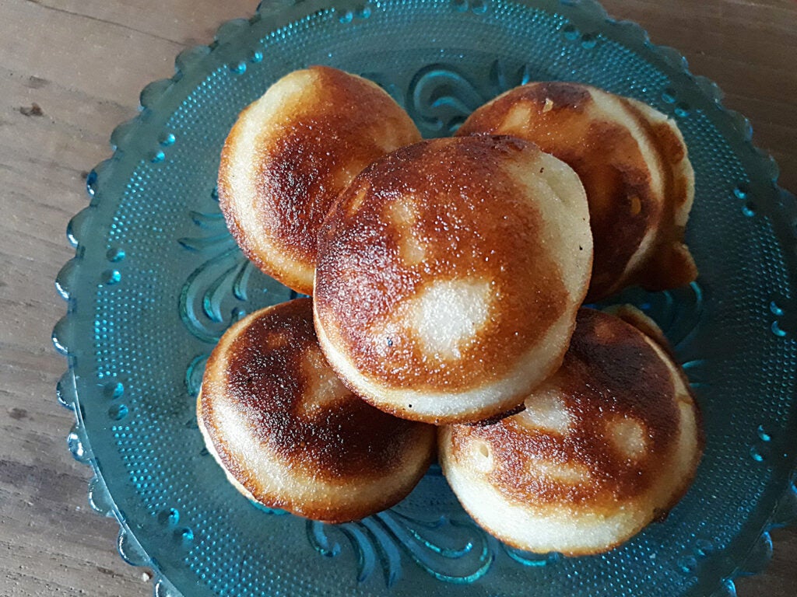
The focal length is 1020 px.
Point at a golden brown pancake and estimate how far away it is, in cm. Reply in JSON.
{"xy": [453, 276], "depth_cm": 17.4}
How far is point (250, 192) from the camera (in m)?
0.210
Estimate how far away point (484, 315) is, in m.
0.174
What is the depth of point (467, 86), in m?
0.245
